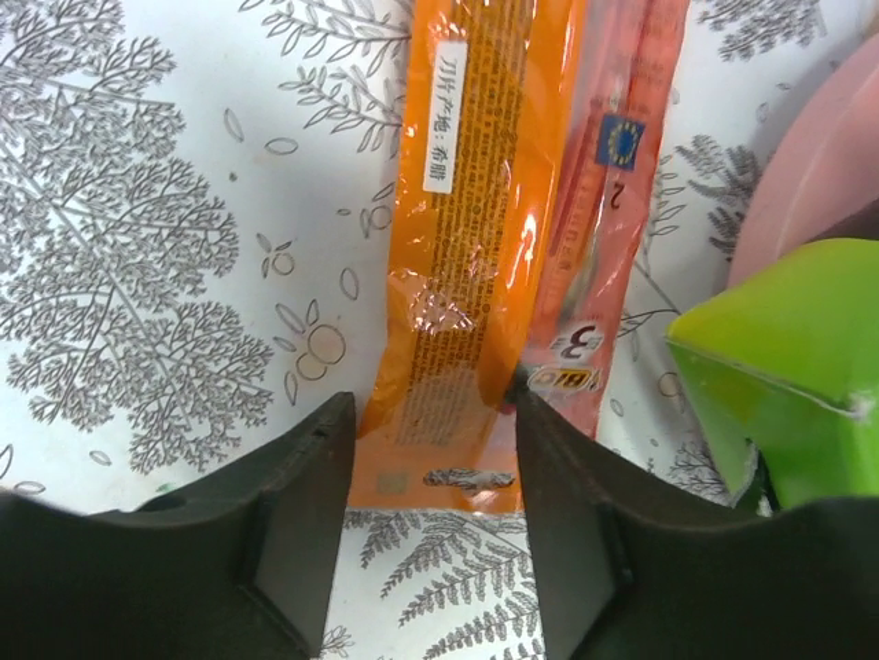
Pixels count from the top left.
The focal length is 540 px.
Prompt: Quick check: is the hand left or right of the pink board located at (x=822, y=172) in the frame?
A. right
B. left
Response: B

Prompt: To bring the pink board located at (x=822, y=172) to the orange packet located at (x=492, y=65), is the motion to the right or to the left in the image?
A. left
B. right
Response: A

Prompt: After the gripper moves 6.4 cm in its pointing direction, are the fingertips beyond the point level with the pink board located at (x=822, y=172)?
A. No
B. Yes
Response: B

Prompt: In the frame, which way do you look from the pink board located at (x=822, y=172) to find the orange packet: down or up?
A. down
B. up
Response: B

